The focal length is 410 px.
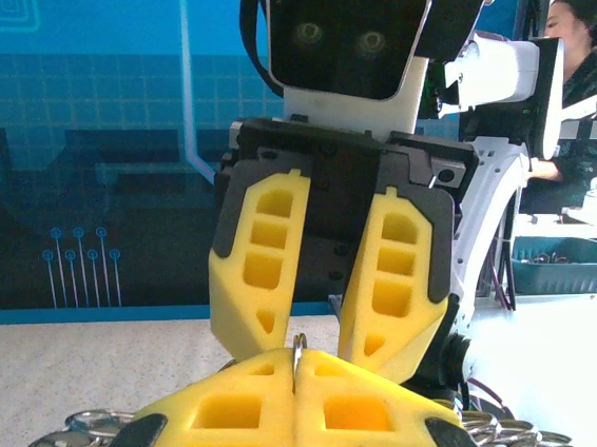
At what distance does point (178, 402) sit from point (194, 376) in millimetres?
488

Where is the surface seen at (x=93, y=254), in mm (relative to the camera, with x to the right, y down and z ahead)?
(-344, 52, 679)

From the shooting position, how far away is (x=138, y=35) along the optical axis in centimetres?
59.5

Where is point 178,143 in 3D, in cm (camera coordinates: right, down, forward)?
(-18.9, -12.6, 64.4)

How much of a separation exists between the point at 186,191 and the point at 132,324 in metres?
0.225

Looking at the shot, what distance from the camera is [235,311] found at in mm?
112

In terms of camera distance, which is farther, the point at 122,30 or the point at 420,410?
the point at 122,30

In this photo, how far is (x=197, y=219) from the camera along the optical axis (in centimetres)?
67.9

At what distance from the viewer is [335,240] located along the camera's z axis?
17.1cm

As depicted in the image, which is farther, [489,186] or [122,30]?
[122,30]

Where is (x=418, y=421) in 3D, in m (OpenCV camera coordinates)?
(0.018, 0.030, 0.063)

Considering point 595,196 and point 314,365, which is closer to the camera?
point 314,365

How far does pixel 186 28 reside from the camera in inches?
23.55

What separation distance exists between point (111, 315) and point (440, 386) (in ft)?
1.716

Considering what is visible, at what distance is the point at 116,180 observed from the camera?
25.61 inches

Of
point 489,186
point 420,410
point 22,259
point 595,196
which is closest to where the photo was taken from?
point 420,410

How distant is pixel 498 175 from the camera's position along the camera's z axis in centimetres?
39.5

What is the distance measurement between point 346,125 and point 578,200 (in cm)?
131.1

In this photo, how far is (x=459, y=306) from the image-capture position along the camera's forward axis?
0.365 m

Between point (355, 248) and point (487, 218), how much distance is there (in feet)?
0.869

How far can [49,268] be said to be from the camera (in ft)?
2.226

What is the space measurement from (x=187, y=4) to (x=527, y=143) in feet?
1.612

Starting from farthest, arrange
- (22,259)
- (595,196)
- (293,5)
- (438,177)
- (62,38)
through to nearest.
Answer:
1. (595,196)
2. (22,259)
3. (62,38)
4. (438,177)
5. (293,5)
